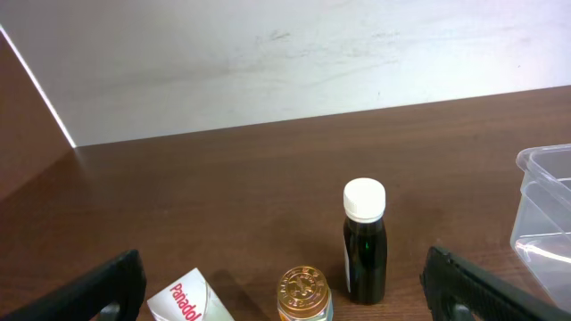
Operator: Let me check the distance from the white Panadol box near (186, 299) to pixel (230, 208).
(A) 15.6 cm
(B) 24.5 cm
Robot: A
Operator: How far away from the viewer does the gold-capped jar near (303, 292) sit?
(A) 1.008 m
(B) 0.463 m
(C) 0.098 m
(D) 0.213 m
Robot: D
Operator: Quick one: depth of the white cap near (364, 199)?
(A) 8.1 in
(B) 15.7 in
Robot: A
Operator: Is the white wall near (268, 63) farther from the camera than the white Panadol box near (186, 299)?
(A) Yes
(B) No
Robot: A
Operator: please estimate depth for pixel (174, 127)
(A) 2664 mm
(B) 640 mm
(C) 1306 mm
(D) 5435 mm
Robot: B
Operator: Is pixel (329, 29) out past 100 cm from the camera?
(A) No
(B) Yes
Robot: A
